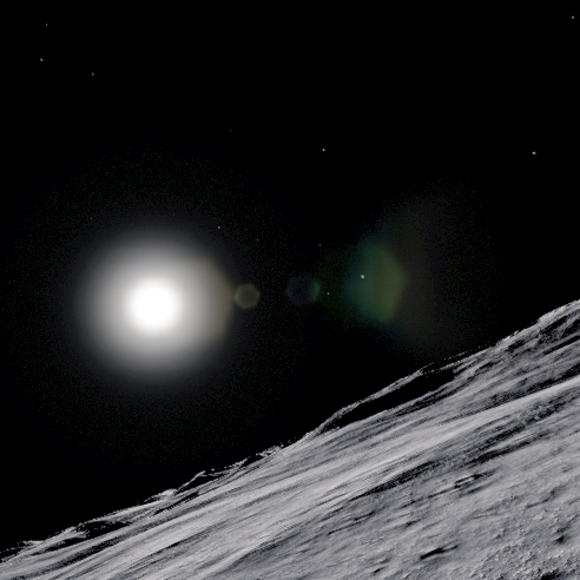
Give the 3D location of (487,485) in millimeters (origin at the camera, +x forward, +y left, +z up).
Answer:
(12074, -6123, -6198)

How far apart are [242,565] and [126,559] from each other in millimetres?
26914

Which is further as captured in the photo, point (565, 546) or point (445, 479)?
point (445, 479)

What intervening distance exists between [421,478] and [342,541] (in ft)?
19.9

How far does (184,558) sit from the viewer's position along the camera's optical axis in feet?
73.4

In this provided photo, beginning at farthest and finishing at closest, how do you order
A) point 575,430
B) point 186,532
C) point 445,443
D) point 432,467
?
point 186,532 > point 445,443 > point 432,467 > point 575,430

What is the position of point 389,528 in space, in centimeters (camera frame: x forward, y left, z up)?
(1183, -305, -753)

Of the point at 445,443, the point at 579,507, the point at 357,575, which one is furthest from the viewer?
the point at 445,443

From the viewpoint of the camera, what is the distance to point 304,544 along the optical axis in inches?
561

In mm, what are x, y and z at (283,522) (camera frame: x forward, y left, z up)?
(20331, 447, -12813)

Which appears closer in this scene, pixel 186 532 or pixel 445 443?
pixel 445 443

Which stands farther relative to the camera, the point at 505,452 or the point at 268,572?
the point at 505,452

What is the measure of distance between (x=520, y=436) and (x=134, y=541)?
5217 centimetres

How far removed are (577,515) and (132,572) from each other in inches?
1131

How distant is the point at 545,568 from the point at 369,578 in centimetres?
400

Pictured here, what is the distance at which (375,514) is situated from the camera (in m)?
14.2

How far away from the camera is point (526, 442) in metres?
15.4

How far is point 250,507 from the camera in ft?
108

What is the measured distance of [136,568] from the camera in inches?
1035

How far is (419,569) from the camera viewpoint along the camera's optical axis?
8299mm

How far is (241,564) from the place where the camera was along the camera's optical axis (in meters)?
15.4

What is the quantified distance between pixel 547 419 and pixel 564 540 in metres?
13.3

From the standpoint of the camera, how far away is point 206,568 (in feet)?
56.5
